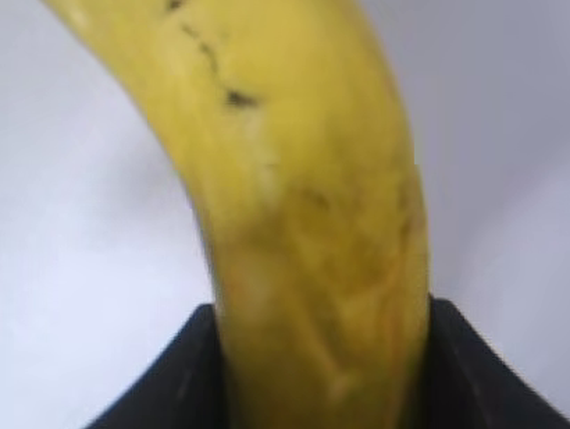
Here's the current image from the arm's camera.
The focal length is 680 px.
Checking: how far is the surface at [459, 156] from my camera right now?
15.7 centimeters
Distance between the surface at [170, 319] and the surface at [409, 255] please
9.3 centimeters
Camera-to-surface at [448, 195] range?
16.0 centimeters
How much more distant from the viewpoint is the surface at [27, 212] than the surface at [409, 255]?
7.1 centimeters
